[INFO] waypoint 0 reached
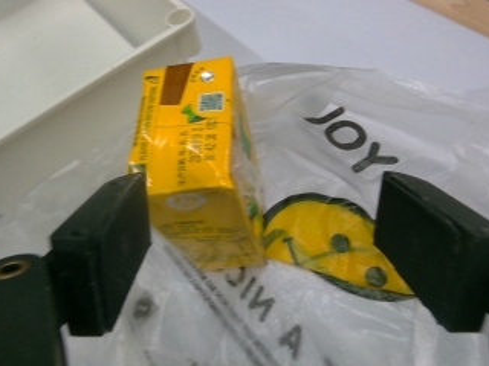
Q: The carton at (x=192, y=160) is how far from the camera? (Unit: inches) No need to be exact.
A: Approx. 5 inches.
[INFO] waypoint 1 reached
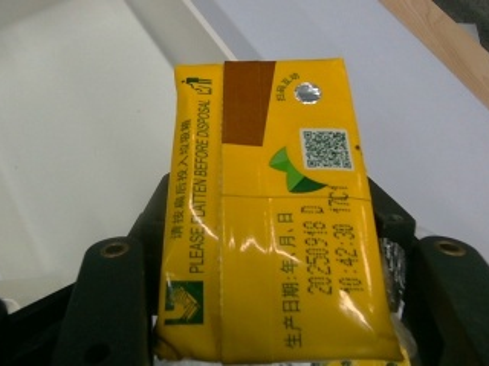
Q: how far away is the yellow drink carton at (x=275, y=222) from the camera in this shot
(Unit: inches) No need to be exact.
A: Approx. 3 inches.
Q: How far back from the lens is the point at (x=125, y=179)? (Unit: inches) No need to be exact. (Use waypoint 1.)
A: Approx. 11 inches.
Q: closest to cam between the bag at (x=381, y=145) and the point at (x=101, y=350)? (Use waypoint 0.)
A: The point at (x=101, y=350).
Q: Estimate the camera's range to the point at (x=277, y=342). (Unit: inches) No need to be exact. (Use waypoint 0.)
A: Approx. 7 inches.
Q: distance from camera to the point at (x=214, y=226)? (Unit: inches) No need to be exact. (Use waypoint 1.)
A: Approx. 3 inches.
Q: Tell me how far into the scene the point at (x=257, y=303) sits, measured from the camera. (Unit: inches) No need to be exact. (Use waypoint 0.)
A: Approx. 8 inches.
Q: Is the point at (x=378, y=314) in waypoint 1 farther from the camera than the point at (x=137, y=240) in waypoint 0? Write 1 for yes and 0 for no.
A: 0
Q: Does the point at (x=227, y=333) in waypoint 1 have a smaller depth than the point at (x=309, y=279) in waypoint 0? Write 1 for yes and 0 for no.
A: 1
